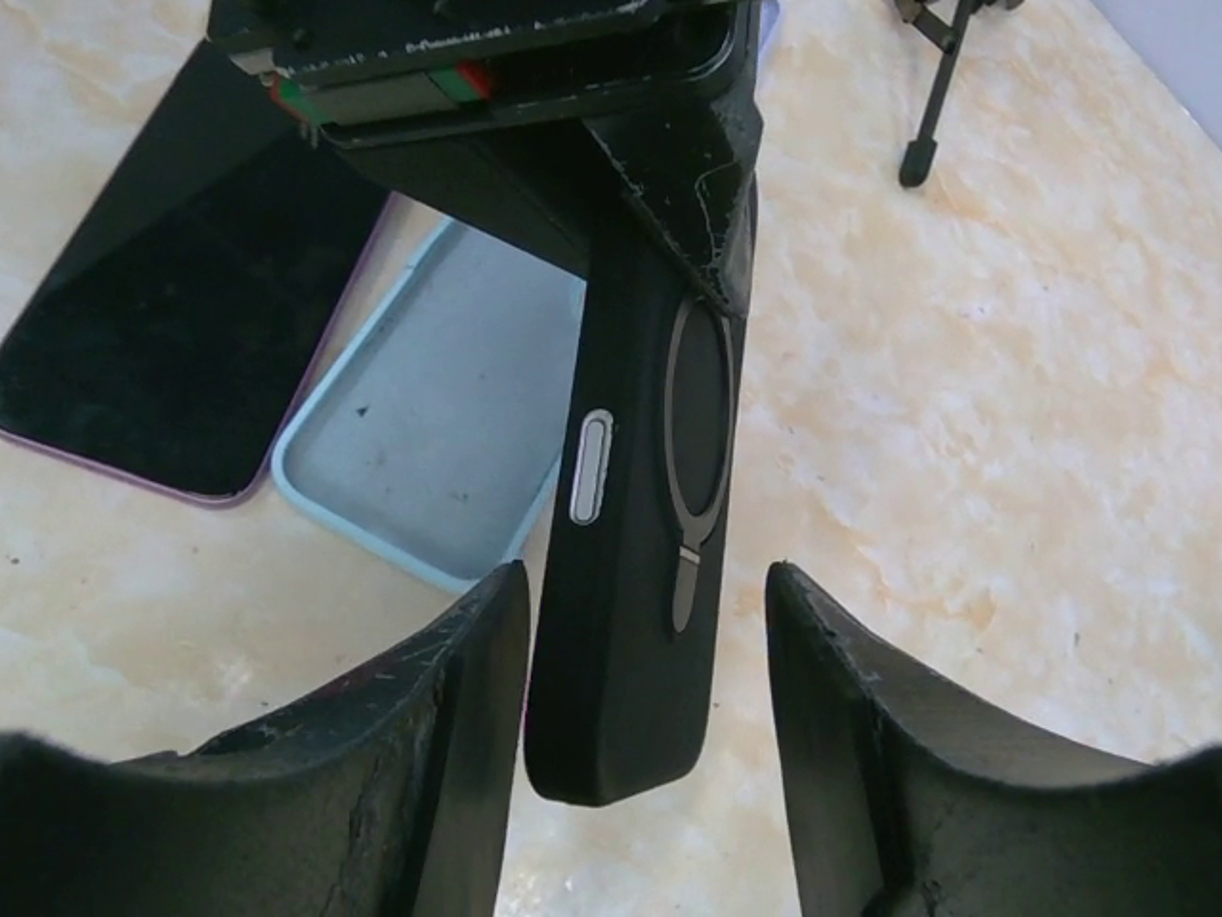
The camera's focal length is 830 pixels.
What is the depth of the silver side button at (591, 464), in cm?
13.5
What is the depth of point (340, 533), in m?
0.24
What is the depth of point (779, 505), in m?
0.32
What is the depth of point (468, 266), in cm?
28.4
